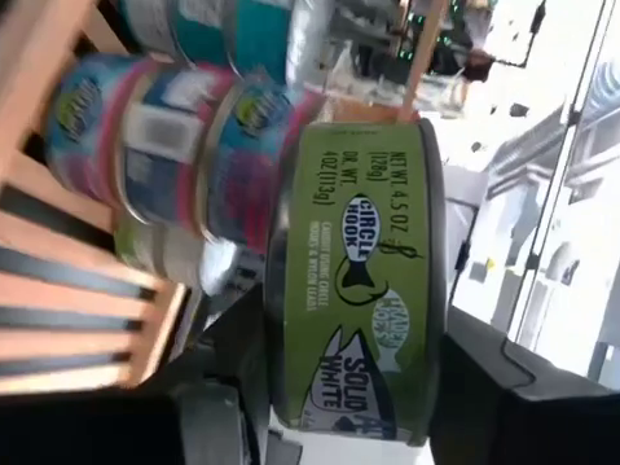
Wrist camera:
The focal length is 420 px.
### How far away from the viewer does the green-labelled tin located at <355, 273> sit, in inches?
3.2 inches

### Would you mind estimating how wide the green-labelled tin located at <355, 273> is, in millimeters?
34 millimeters

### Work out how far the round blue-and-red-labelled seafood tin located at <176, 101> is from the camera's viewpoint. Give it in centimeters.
18.7 centimeters

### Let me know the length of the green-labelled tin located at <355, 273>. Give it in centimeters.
6.9 centimeters

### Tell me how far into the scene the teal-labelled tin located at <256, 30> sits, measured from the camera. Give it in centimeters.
20.3 centimeters

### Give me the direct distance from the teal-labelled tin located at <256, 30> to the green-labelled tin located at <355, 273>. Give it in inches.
6.4 inches

